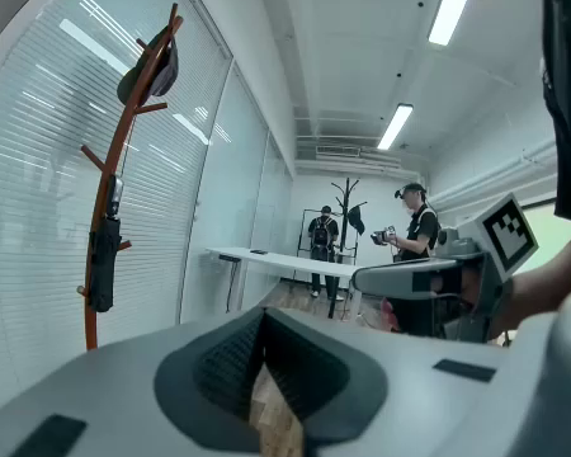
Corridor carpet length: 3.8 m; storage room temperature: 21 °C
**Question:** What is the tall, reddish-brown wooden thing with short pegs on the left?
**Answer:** A coat rack

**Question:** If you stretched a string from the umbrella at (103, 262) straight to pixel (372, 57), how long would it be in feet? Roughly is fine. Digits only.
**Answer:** 11

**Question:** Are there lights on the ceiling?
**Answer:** Yes, there are.

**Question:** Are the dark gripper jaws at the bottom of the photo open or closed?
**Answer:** The gripper's jaws look almost closed, with their tips close together.

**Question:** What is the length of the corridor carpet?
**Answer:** 3.8 m

